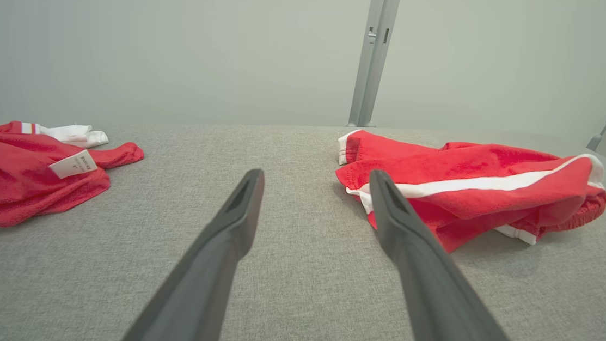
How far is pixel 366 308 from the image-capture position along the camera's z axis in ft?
0.62

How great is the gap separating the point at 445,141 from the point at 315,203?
29.3 centimetres

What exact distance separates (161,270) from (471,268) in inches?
9.84

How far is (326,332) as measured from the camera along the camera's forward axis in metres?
0.17

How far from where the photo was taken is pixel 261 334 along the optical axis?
0.562 ft

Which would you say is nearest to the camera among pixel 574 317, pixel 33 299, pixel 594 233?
pixel 33 299

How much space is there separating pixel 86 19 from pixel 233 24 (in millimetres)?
306

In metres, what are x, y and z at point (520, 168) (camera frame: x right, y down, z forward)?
(0.206, -0.002, 0.244)

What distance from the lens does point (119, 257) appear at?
0.671 ft

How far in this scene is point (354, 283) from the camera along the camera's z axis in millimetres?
204

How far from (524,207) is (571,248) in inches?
5.29

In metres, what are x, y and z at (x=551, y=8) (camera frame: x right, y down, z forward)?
(0.675, -0.440, 0.664)

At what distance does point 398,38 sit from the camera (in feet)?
2.18

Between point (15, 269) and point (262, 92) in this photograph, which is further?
point (262, 92)

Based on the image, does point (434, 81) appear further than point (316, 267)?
Yes

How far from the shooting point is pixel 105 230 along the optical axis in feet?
0.74

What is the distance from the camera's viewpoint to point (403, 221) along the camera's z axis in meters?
0.08

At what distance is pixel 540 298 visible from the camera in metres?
0.21

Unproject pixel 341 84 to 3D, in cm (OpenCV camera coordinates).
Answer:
(10.2, -23.1, 70.1)

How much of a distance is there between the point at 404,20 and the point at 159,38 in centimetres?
57.9

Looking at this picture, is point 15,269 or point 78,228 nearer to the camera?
point 15,269

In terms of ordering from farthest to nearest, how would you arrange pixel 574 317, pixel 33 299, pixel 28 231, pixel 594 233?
pixel 594 233, pixel 28 231, pixel 574 317, pixel 33 299

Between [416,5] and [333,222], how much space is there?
63.7 cm
